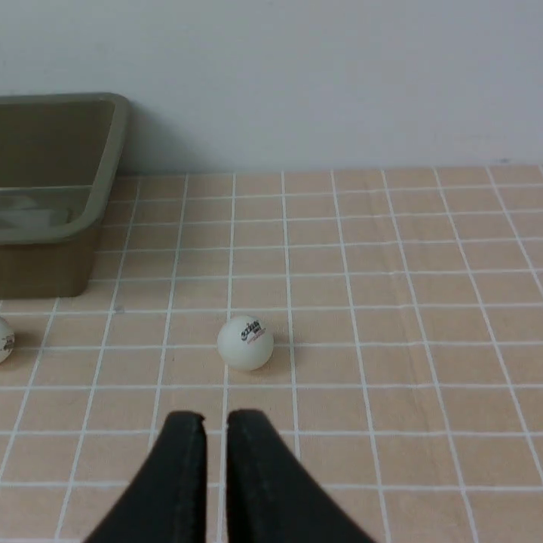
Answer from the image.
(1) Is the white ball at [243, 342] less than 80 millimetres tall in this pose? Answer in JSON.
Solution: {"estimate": true}
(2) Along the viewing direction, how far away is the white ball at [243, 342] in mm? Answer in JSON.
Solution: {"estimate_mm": 467}
